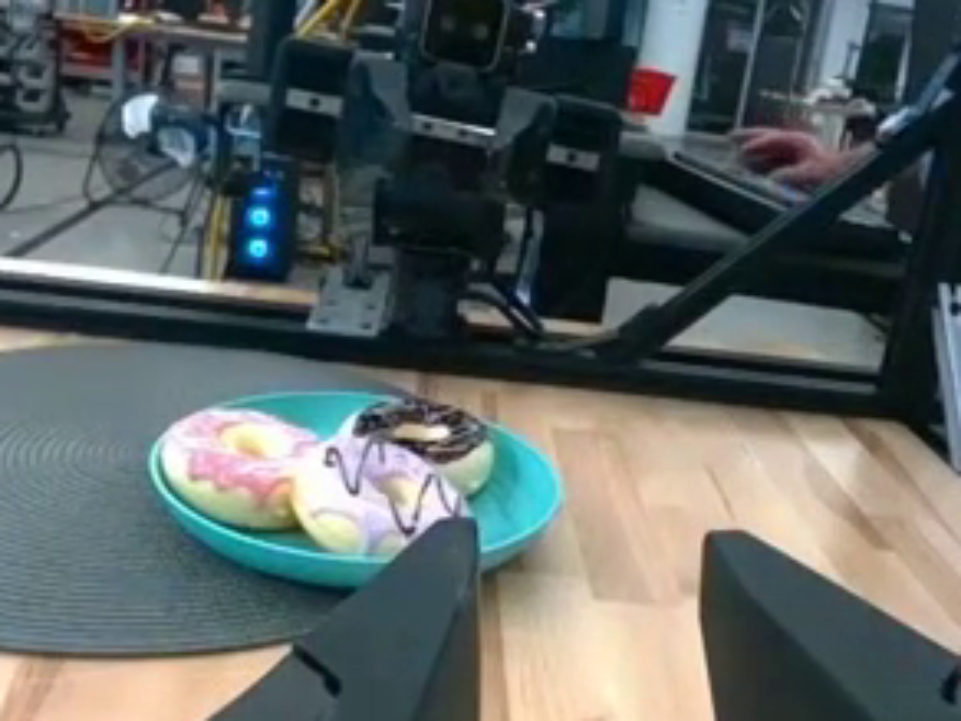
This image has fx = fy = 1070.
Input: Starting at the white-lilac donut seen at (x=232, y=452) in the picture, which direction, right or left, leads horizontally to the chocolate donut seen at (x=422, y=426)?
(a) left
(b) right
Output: (b)
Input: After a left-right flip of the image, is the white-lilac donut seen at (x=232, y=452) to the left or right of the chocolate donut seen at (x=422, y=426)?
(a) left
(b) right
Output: (b)
